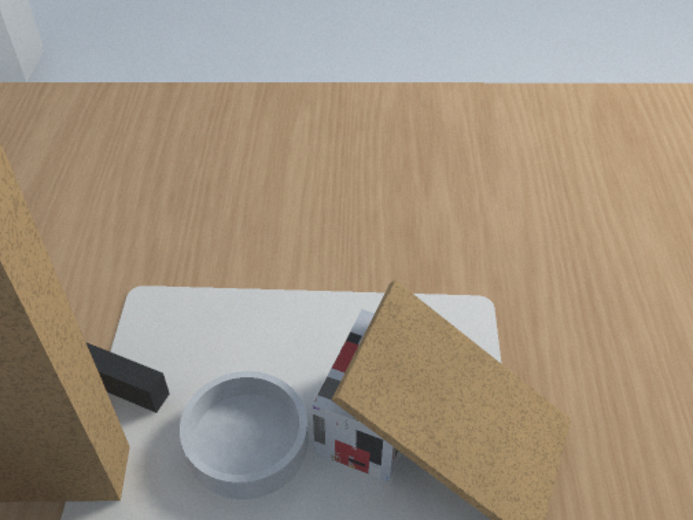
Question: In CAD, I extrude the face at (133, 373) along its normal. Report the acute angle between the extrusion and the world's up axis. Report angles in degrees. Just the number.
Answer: 0

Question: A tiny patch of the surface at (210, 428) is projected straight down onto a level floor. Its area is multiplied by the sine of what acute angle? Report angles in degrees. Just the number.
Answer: 90

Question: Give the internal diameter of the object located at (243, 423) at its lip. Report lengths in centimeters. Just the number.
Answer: 6.6

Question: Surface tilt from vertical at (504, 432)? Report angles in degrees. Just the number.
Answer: 57

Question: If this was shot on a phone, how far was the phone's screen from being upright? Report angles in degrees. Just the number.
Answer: 46

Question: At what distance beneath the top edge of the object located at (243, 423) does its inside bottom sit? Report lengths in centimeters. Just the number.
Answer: 1.9

